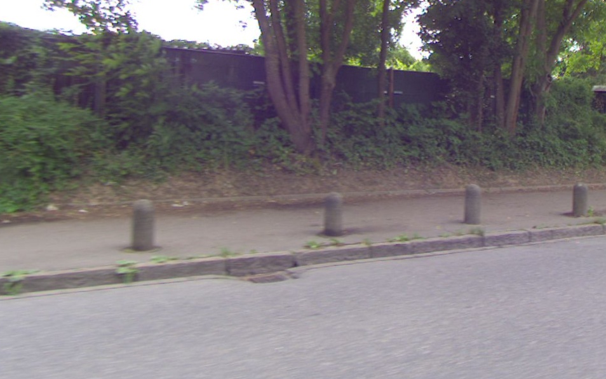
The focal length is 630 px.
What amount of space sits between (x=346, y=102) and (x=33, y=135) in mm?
6430

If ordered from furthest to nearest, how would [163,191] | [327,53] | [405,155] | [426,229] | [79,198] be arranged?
[405,155], [327,53], [163,191], [79,198], [426,229]

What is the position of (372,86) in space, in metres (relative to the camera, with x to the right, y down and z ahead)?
(1.75, -2.47, 15.35)

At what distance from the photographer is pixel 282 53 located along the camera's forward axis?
491 inches

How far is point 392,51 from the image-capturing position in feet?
98.5

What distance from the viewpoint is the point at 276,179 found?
11848 mm

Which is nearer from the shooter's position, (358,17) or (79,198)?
(79,198)

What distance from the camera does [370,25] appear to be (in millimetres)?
14208

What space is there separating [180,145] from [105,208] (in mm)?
2370

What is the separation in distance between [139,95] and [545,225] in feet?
23.8

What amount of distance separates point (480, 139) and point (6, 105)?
1038 cm

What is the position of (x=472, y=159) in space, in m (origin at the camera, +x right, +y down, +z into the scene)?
(4.10, -0.69, 14.86)

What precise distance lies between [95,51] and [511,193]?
857 cm

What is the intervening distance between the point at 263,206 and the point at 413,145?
490 cm

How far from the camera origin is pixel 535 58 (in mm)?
16704

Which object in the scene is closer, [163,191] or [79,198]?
[79,198]

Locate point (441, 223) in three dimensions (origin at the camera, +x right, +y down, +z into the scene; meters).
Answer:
(2.04, 0.48, 9.14)

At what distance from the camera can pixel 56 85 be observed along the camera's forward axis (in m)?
11.8

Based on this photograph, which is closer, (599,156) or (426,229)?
(426,229)

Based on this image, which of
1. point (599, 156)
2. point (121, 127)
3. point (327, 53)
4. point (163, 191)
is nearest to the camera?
point (163, 191)

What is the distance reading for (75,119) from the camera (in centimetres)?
1071

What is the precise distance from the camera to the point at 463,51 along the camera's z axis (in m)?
15.4

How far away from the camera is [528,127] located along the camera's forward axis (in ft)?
54.0
